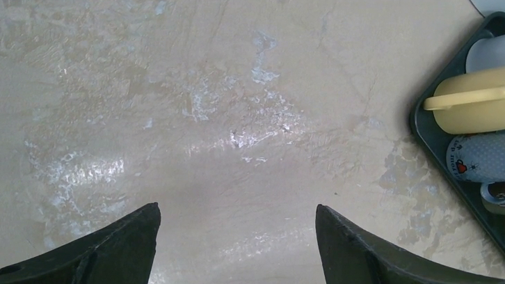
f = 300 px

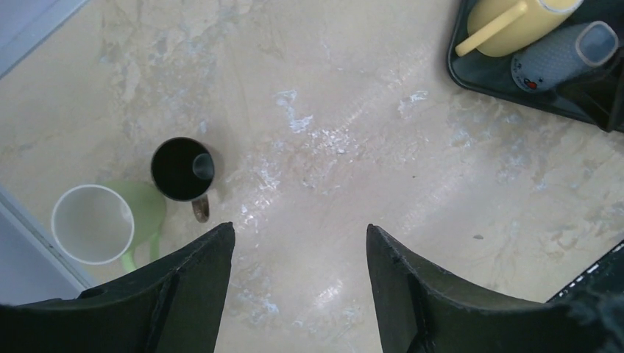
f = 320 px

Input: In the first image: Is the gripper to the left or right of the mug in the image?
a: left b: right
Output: a
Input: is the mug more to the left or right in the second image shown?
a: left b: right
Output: a
